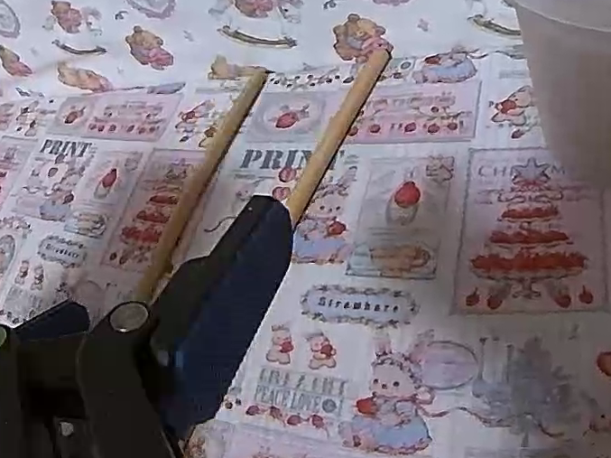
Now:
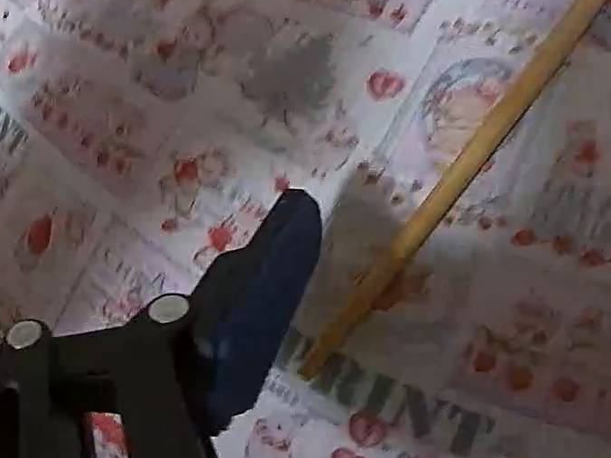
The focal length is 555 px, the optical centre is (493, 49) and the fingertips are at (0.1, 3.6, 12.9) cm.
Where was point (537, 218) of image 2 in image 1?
[258, 396]
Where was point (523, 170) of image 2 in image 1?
[248, 366]
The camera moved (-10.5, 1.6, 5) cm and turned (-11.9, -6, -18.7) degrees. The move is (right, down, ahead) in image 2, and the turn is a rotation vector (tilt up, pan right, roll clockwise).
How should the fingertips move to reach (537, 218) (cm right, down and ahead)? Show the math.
Same point in image 1: (258, 396)
Lens distortion: too large to triangulate
Depth by eye ≈ 13.2 cm
Right of the camera ≈ 1.1 cm
Down from the camera ≈ 4.2 cm
Offset = (right, down, depth) - fingertips = (1.1, 4.2, 13.2) - (0.1, 3.6, 12.9) = (1.0, 0.6, 0.3) cm
Between the fingers? yes
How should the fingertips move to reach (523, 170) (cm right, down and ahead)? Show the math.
Same point in image 1: (248, 366)
Lens distortion: too large to triangulate
Depth by eye ≈ 14.1 cm
Right of the camera = (x - centre x) × depth / focal length = (523 - 493) × 14.1 / 555 = 0.8 cm
Down from the camera = (y - centre y) × depth / focal length = (170 - 49) × 14.1 / 555 = 3.1 cm
Offset = (right, down, depth) - fingertips = (0.8, 3.1, 14.1) - (0.1, 3.6, 12.9) = (0.7, -0.5, 1.2) cm
Between the fingers? maybe
